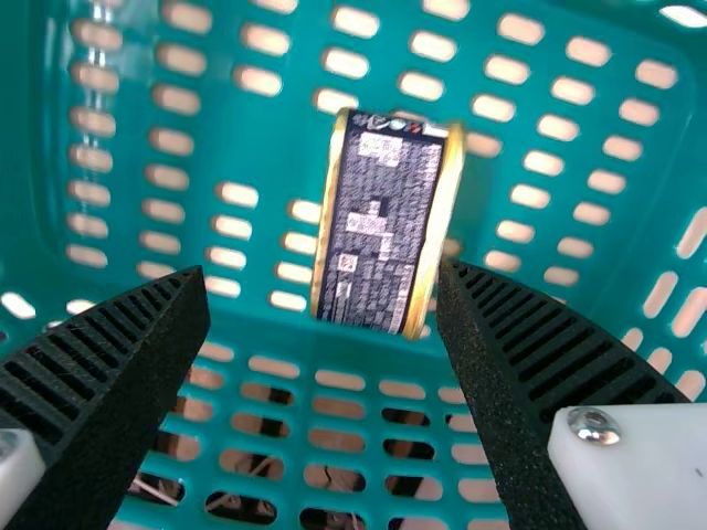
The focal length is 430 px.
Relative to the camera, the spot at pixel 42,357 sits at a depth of 86 millimeters.
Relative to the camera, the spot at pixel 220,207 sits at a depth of 222 millimeters.
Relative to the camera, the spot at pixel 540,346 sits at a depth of 92 millimeters.
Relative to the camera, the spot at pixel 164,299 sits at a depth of 108 millimeters.
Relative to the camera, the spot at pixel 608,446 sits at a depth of 62 millimeters.
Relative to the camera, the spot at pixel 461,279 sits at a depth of 115 millimeters.
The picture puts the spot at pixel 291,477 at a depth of 170 millimeters.
